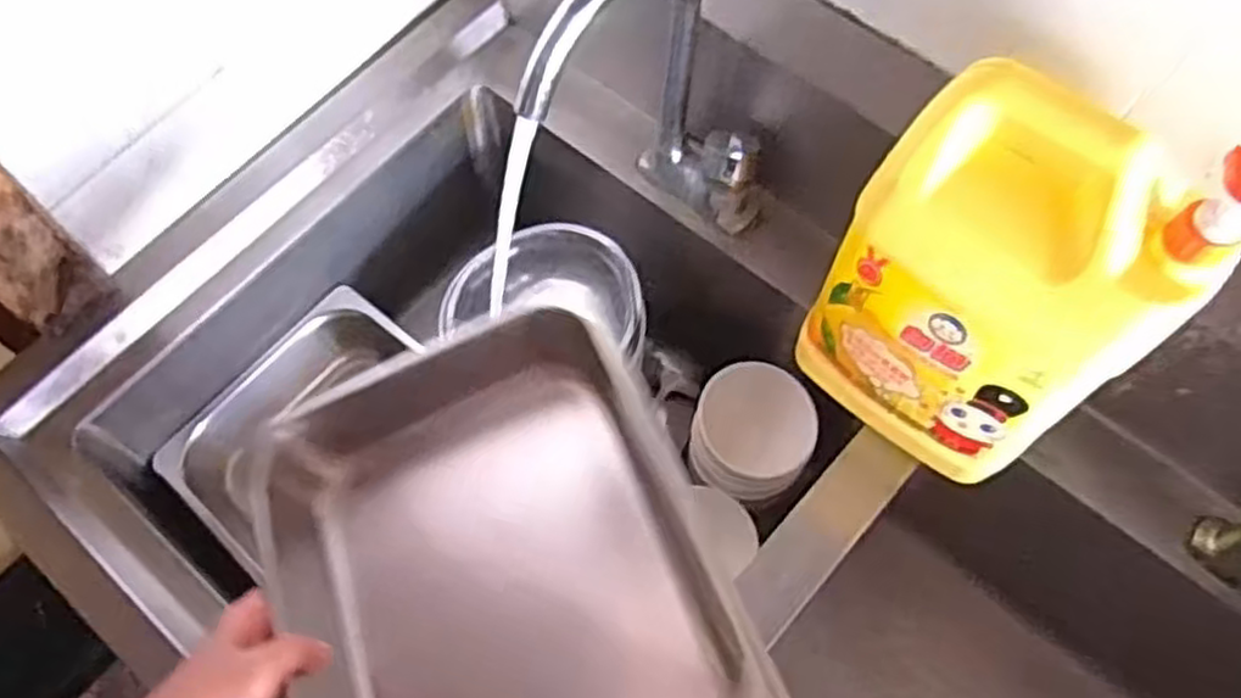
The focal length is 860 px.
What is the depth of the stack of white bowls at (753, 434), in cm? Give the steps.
Edge pixels: (750, 361), (750, 505)
Physical size ~ 14.0 cm
Size in pixels = 505 - 361 = 144 px
Distance from the camera = focal length * physical size / size in pixels = 860 * 14.0 / 144 = 83.6 cm
